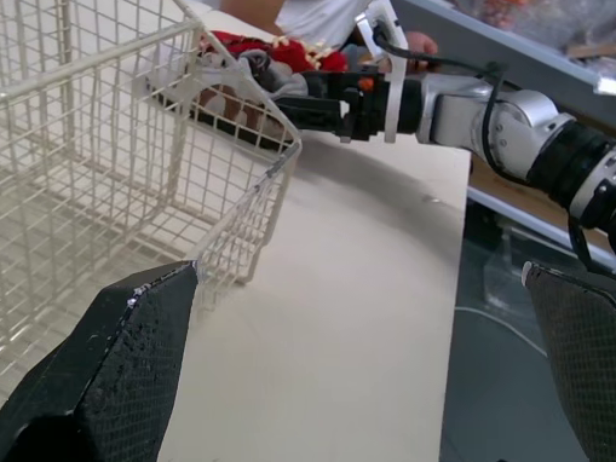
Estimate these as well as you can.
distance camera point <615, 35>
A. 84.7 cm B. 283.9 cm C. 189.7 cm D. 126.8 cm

D. 126.8 cm

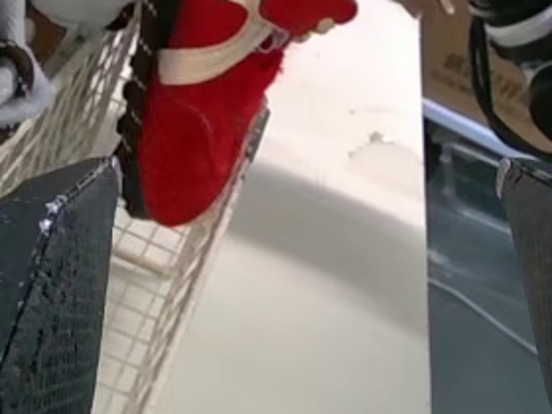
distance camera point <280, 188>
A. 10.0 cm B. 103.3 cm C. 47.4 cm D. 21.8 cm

C. 47.4 cm

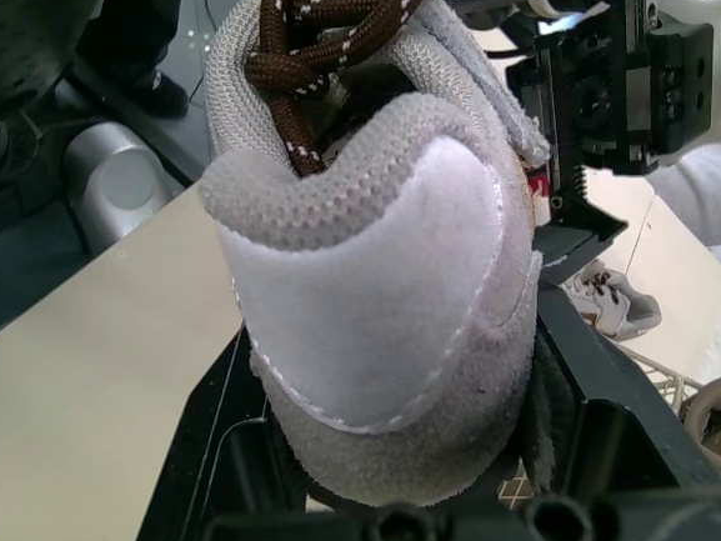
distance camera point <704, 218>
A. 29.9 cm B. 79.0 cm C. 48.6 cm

B. 79.0 cm

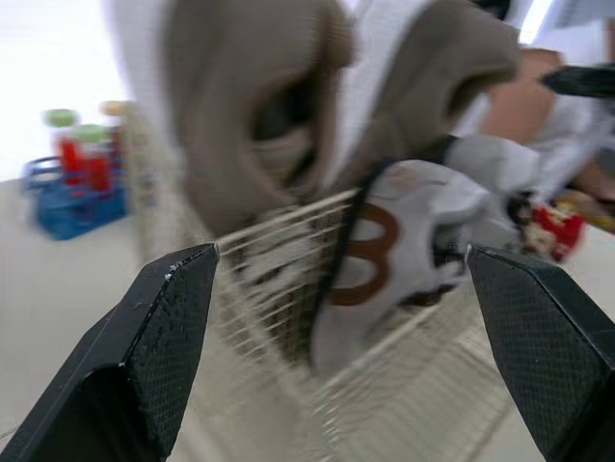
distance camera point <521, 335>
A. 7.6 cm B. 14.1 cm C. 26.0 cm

A. 7.6 cm

